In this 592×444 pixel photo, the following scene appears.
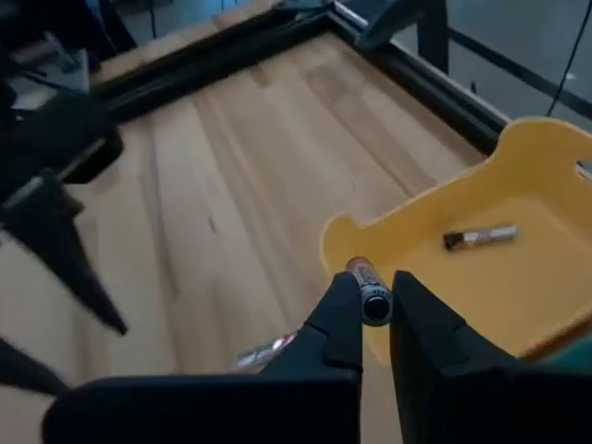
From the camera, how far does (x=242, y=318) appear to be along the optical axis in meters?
0.256

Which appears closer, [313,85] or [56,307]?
[56,307]

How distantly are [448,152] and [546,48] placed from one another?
1.874 metres

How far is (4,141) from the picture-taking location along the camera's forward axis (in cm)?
18.5

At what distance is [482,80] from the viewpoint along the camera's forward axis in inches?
66.11

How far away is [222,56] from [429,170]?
0.951 feet

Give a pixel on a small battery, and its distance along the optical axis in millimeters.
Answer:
(366, 292), 91 millimeters

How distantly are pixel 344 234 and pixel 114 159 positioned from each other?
139mm

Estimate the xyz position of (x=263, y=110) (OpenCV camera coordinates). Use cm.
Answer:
(-3.1, -10.9, 39.8)

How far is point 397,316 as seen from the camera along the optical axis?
0.083m

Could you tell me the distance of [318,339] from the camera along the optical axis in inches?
2.74

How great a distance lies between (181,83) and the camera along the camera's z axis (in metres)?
0.451

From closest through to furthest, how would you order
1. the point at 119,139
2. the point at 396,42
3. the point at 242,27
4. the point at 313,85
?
the point at 119,139
the point at 396,42
the point at 313,85
the point at 242,27

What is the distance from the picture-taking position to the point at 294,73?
42.7cm

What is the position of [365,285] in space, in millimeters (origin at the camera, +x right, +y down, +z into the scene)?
(17, 15, 95)

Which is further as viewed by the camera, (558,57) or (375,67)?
(558,57)

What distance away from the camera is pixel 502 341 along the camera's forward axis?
198 mm

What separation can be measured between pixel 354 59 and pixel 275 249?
0.239 m
